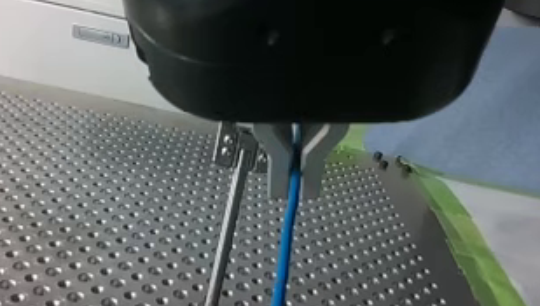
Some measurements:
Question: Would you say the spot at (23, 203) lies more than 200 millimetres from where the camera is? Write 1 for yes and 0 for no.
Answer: 1

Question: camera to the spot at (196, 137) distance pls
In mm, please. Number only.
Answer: 610

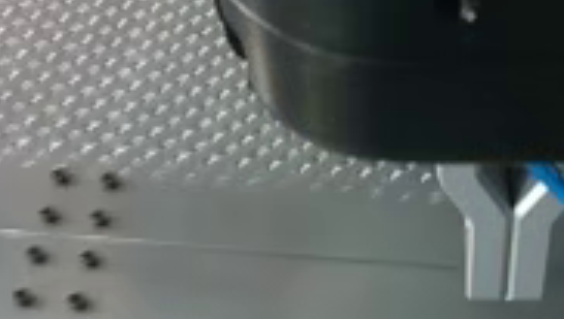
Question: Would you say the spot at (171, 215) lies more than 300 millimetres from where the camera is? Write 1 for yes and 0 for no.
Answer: 1

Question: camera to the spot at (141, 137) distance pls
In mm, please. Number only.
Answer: 644

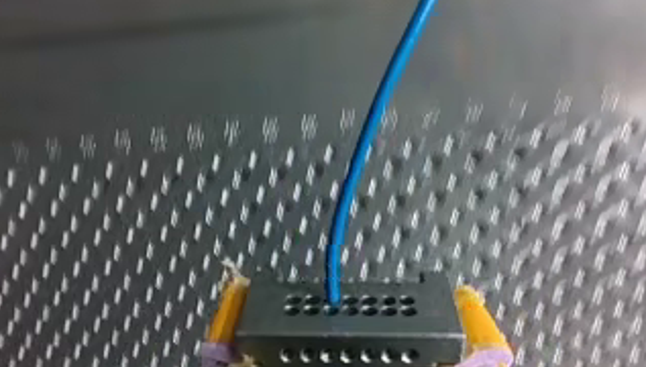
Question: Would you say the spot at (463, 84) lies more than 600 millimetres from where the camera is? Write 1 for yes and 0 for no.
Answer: 0

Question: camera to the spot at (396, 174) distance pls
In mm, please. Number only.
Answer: 306

